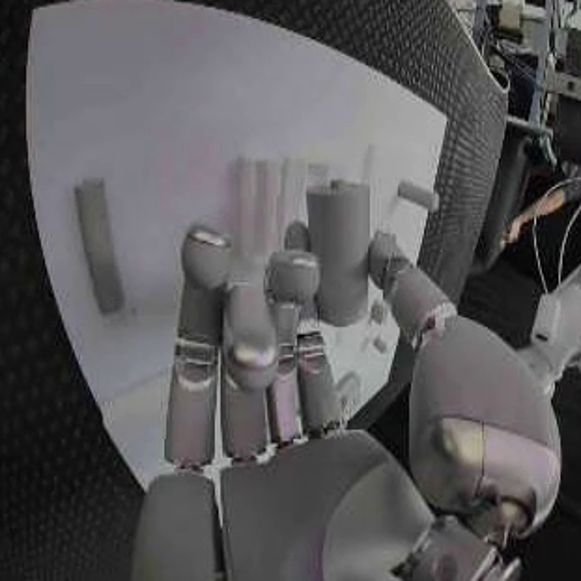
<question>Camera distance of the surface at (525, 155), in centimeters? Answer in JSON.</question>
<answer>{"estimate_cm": 91.9}</answer>
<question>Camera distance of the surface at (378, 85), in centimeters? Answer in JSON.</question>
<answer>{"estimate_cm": 17.1}</answer>
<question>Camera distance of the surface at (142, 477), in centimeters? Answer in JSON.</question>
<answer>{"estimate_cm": 16.6}</answer>
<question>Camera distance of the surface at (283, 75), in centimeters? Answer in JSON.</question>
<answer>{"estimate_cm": 13.1}</answer>
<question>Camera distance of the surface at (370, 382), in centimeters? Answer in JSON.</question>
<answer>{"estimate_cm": 37.9}</answer>
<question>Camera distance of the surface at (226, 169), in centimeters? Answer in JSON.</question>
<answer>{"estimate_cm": 13.6}</answer>
